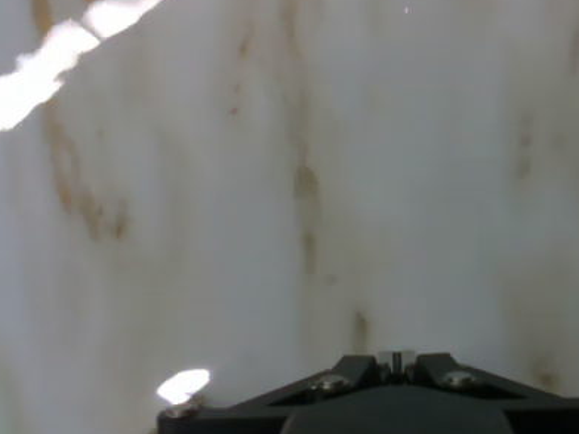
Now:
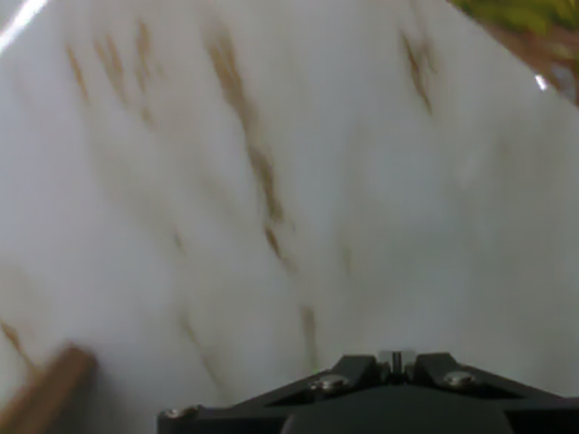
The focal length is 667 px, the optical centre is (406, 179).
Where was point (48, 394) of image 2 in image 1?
out of view
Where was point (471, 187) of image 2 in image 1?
out of view
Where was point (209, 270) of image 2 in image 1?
out of view
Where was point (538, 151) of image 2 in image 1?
out of view
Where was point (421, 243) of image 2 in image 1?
out of view
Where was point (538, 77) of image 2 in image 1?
out of view
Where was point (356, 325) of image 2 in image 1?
out of view
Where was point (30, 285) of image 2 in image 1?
out of view
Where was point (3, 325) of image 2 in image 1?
out of view
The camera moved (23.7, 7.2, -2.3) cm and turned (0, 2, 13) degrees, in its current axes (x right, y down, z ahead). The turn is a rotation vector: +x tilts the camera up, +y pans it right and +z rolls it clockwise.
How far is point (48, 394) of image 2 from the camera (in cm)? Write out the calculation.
In image 1: out of view, so can't triangulate
Depth ≈ 30.5 cm
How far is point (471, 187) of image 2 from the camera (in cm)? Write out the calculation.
In image 1: out of view, so can't triangulate
Depth ≈ 33.6 cm
